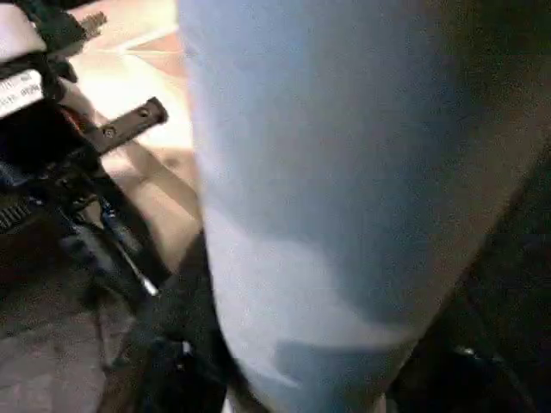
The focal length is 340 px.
(1) Work out how far the surface at [285, 79] is from the point @ [327, 216]. Reply in plain English.
Solution: About 0.019 meters.
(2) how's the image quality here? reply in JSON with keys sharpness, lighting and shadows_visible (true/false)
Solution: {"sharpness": "soft and blurry", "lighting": "uneven, bright at upper left and dark around the lower edges", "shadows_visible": true}
(3) In this photo, does the point @ [327, 216] lie less than 0.02 meters from the point the shot was taken from?
Solution: No.
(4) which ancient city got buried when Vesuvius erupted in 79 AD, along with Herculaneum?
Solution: Pompeii was buried along with Herculaneum in that eruption.
(5) What distance is the surface at [363, 123] from the camera at? Reply in plain English.
Solution: I'd say 0.040 meters.
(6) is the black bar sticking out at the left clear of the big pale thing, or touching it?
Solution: clear of it, with a gap
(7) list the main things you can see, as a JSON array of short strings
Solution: ["large pale tapered object", "black mechanical assembly", "white label with printed text", "black bar with holes", "brightly lit tan surface"]
(8) the depth at the surface at [285, 79]? Reply in plain English.
Solution: 0.040 meters, roughly.
